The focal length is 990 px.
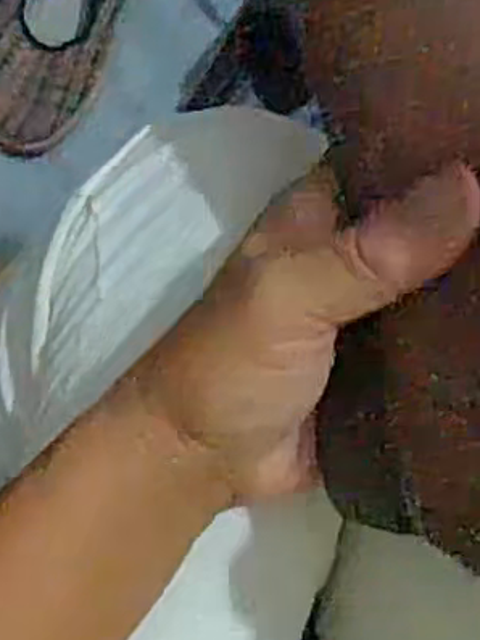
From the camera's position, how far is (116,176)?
33.9 cm

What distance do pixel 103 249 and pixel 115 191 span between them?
0.020m

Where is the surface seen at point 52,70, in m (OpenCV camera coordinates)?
(-0.137, -0.179, 0.724)

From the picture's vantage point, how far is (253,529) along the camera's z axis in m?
0.315

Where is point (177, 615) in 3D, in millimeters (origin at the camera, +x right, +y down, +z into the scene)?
(-20, 94, 310)

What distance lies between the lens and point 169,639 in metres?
0.310

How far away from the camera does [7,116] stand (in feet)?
2.351

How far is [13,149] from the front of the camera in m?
0.715

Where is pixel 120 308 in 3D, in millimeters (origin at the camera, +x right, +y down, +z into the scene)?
(-40, -4, 330)

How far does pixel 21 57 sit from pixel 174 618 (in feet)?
1.709

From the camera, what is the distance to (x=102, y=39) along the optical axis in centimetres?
73.0

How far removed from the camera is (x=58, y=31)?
0.724 meters

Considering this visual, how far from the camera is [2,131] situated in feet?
2.349

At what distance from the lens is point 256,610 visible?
33.0cm
